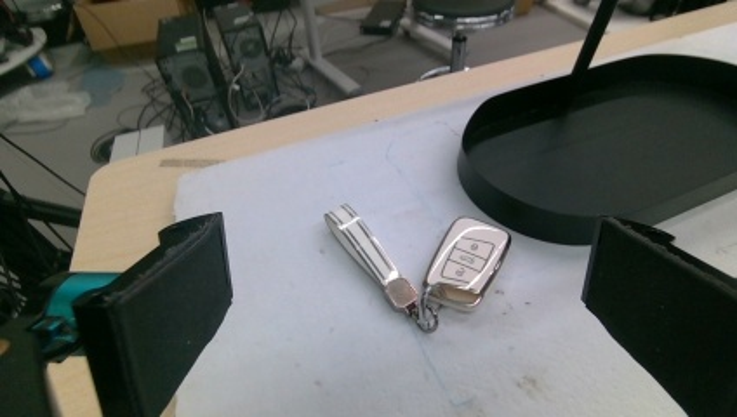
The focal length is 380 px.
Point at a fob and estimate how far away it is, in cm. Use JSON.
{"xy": [471, 251], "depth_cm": 24.0}
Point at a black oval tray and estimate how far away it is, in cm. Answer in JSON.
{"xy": [621, 150], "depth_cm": 32.1}
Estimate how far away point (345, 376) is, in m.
0.21
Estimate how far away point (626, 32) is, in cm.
51.5
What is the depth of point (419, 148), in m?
0.34
